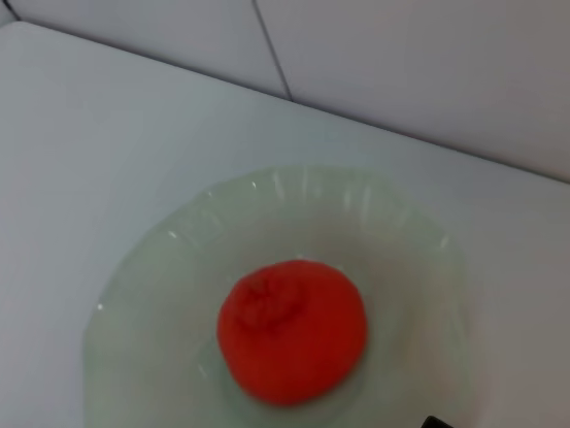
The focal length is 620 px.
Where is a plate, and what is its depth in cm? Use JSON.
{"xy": [171, 422], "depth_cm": 35.5}
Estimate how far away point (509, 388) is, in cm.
33.4
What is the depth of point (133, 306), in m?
0.369
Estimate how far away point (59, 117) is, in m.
0.582
